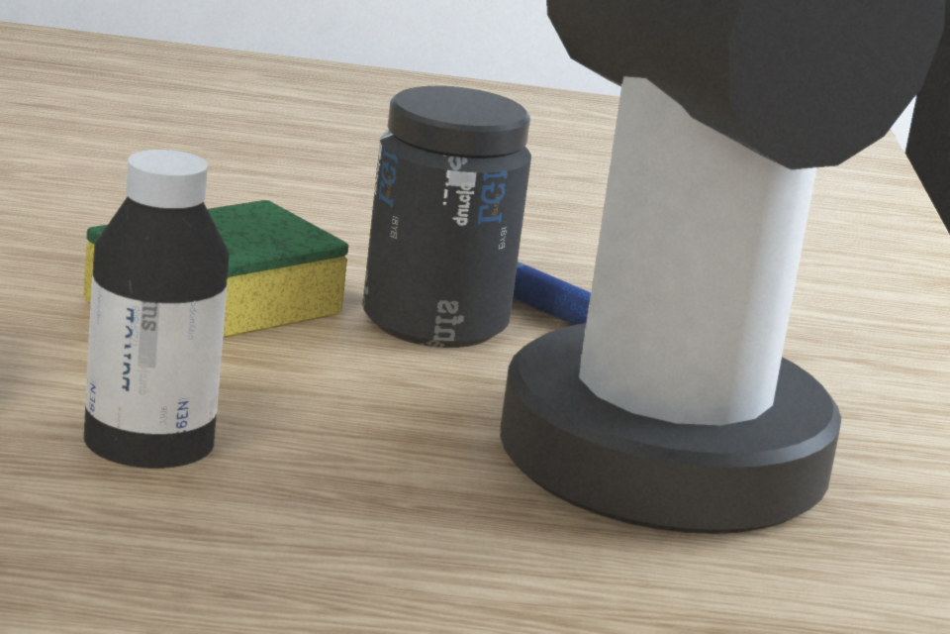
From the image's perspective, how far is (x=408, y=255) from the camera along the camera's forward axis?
95.8cm

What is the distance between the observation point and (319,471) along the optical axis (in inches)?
33.31

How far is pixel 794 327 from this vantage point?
1054 millimetres

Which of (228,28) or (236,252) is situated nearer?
(236,252)

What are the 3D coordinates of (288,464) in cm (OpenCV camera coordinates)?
(-7.4, 5.8, 84.9)

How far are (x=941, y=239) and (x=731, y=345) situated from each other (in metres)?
0.414

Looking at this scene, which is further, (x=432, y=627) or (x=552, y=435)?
(x=552, y=435)

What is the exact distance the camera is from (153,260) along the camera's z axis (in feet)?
2.628

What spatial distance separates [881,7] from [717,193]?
0.299 ft

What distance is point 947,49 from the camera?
11.802ft

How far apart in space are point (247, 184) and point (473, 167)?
0.246m

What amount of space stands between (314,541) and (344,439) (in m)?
0.090

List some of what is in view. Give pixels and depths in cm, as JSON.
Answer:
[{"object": "bottle", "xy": [156, 319], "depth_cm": 80.7}]

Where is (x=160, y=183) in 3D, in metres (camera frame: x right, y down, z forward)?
(-0.117, -0.050, 0.799)

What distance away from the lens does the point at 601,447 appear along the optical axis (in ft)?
2.709

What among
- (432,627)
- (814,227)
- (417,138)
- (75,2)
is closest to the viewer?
(432,627)

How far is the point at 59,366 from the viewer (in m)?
0.909

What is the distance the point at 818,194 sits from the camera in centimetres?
126.0
